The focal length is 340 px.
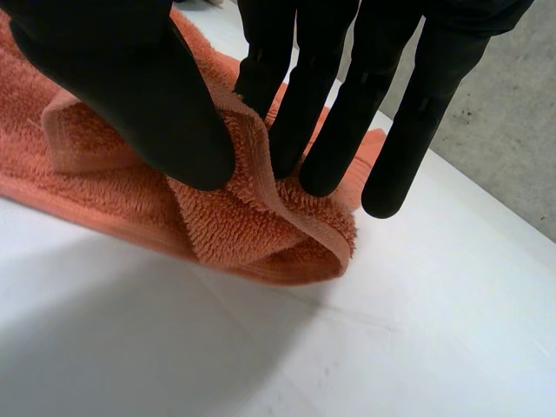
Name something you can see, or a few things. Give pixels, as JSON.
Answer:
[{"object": "orange towel", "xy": [261, 218]}]

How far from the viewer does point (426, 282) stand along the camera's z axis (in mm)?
238

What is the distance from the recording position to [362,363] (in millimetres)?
168

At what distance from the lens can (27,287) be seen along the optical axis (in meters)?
0.13

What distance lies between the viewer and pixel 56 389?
0.373 feet

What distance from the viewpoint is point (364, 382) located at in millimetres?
161

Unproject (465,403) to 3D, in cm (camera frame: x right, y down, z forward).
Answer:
(10.0, 10.4, 17.9)

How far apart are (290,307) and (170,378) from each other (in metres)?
0.07

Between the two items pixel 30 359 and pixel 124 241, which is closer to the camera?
pixel 30 359

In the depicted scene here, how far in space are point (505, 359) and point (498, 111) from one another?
430mm

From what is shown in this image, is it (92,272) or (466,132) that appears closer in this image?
(92,272)

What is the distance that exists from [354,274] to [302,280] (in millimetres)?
47

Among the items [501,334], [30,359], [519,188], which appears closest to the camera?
[30,359]

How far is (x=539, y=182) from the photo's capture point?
0.51 metres

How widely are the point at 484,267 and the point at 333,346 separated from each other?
0.20m

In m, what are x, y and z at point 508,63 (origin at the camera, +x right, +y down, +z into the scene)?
(0.339, -0.206, 0.492)

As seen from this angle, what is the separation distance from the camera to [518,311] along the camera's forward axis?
0.27 meters

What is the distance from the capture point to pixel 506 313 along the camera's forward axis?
0.25 metres
